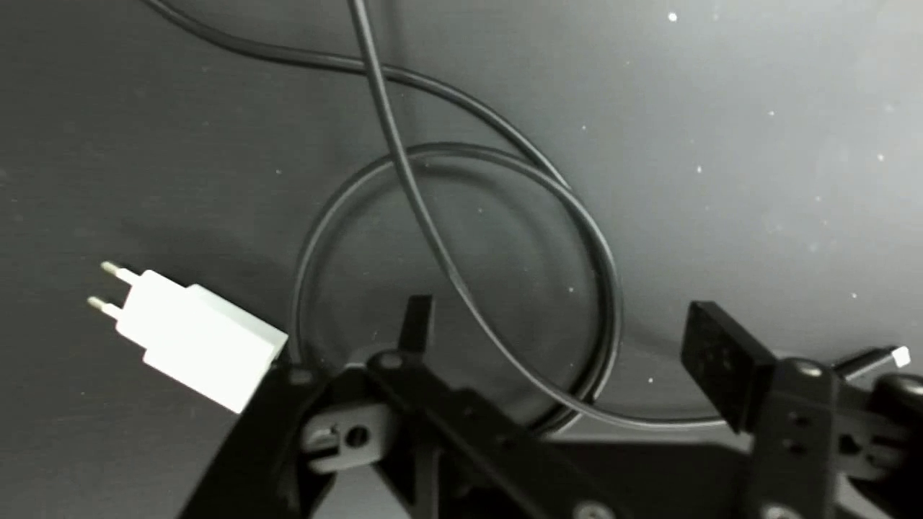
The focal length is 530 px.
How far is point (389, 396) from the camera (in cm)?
10.7
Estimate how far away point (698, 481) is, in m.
0.086
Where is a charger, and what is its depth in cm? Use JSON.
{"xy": [205, 339], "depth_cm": 24.2}
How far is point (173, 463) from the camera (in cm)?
27.5
